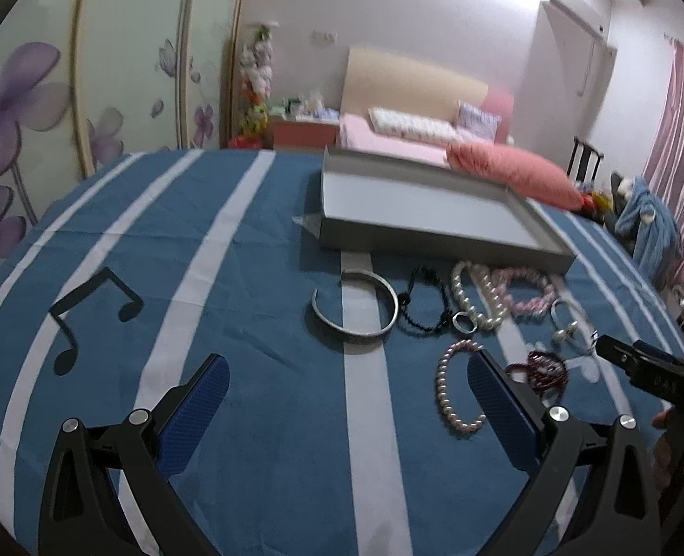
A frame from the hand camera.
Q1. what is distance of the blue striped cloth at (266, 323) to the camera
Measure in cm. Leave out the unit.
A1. 19.3

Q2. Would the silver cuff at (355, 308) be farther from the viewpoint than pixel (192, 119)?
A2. No.

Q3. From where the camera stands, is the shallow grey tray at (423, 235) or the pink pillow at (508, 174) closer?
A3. shallow grey tray

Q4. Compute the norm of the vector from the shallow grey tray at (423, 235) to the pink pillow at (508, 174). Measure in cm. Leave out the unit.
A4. 120.1

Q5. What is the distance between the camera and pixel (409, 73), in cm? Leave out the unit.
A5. 176.2

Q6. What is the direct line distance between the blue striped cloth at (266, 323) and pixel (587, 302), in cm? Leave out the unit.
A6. 37.7

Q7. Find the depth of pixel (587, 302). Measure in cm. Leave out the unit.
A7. 27.0

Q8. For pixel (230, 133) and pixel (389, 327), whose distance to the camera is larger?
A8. pixel (230, 133)

